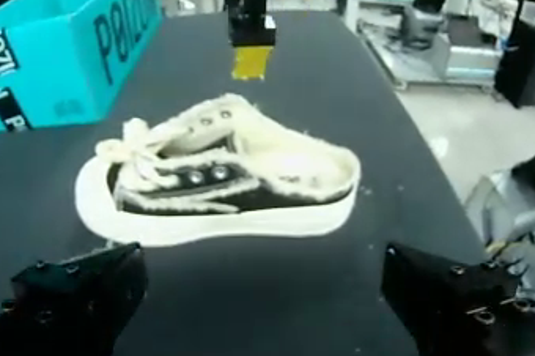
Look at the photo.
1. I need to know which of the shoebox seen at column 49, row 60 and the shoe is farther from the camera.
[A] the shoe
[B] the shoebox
B
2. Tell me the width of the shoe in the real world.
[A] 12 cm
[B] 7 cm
A
